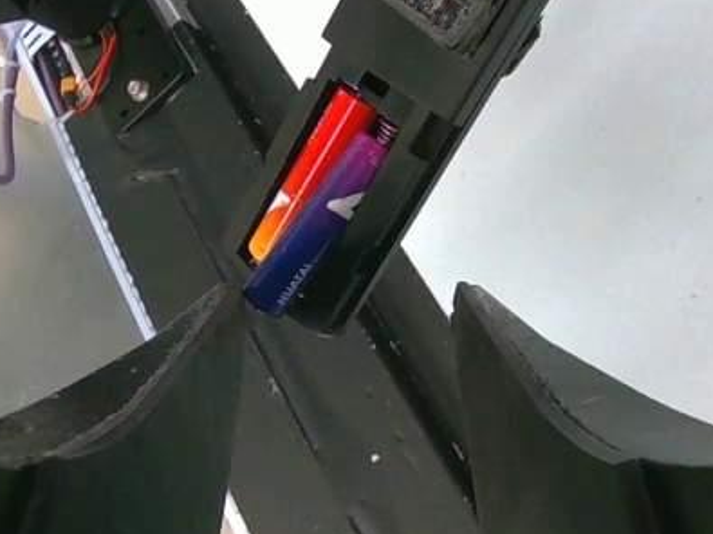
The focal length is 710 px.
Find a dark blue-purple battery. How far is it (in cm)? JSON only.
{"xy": [277, 282], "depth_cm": 14.4}
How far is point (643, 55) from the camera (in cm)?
33.4
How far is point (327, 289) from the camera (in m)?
0.148
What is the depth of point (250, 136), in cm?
43.0
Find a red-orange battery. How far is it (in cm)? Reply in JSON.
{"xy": [349, 116], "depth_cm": 14.3}
